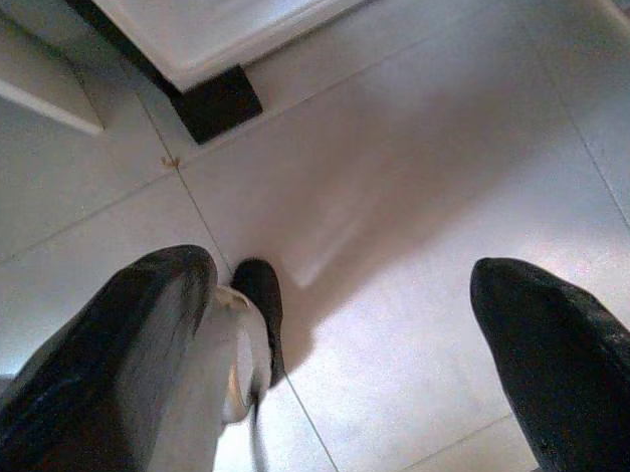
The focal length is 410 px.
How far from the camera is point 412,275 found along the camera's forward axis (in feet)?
2.01

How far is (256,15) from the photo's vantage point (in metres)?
0.51

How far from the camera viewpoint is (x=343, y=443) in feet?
2.05

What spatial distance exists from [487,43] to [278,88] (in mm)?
324

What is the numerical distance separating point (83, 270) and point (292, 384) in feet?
1.18

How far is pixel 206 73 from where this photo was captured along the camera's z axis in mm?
557

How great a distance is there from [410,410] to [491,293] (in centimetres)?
59.5

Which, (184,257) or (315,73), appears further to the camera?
(315,73)

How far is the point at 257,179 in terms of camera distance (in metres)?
0.61

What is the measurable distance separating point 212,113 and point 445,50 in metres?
0.36

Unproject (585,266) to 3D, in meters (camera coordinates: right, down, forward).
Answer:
(0.412, 0.047, 0.617)

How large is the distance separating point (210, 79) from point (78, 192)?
26.2 cm

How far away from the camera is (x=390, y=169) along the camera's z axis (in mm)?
609

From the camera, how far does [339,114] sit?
1.989 ft

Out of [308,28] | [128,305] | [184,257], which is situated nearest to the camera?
[128,305]

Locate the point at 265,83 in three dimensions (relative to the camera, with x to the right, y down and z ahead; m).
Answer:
(-0.073, -0.225, 0.600)

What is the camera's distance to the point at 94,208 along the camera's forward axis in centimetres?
61.0

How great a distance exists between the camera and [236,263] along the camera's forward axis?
61.2 cm

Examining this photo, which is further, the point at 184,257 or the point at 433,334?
the point at 433,334

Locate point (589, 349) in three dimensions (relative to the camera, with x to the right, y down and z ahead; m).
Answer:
(0.043, 0.018, 0.064)

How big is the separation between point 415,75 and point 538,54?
0.621 feet

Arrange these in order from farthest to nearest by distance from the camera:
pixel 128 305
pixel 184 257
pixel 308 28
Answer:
1. pixel 308 28
2. pixel 184 257
3. pixel 128 305
